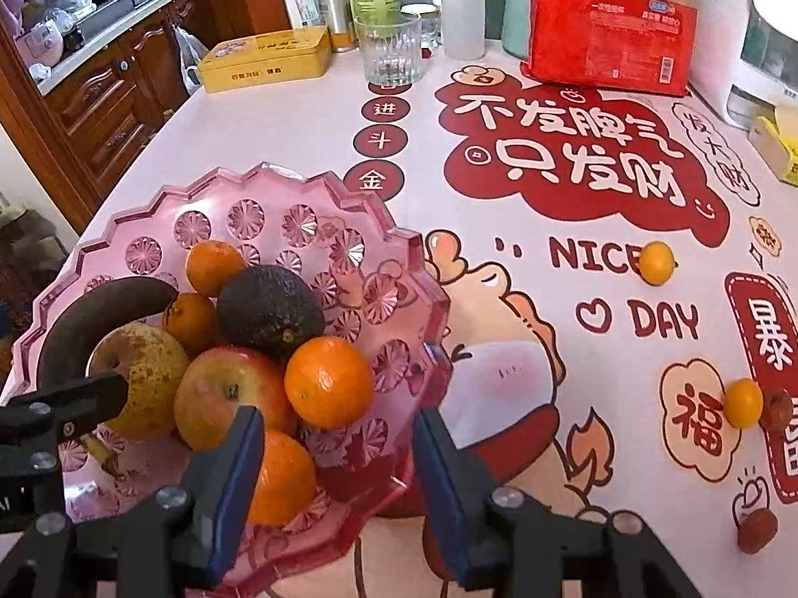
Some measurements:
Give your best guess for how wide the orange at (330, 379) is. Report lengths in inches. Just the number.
1.6

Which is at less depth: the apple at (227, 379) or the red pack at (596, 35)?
apple

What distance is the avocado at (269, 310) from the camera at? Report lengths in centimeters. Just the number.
21.9

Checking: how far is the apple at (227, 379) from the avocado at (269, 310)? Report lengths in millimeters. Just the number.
42

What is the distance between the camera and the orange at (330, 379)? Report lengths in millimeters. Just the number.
191

